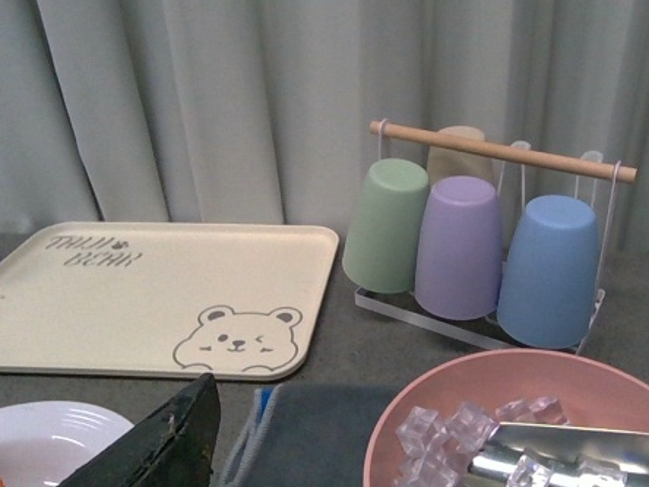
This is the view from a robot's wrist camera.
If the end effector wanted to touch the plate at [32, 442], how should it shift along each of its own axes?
0.279 m to the left, 0.262 m down and 0.224 m forward.
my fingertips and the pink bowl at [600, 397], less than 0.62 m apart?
Yep.
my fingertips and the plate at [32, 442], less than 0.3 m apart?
Nope.
